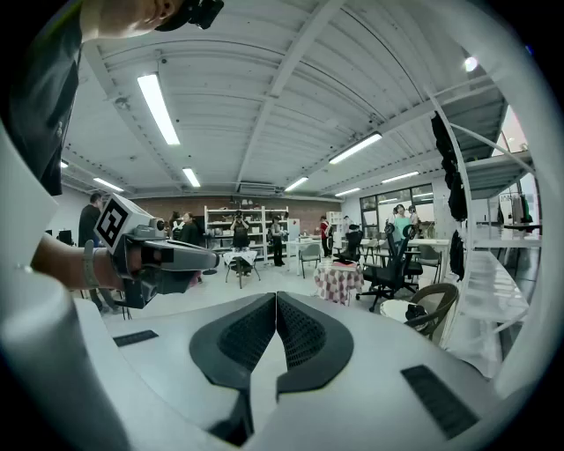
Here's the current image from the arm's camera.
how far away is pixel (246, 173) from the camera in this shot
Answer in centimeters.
approx. 384.6cm
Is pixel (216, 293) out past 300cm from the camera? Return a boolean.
false
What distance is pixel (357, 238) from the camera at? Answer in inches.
approx. 105.3in
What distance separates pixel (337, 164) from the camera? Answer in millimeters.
approx. 3355mm
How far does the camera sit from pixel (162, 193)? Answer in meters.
approx. 3.894m
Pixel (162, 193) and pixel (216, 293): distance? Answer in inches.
approx. 173.0in
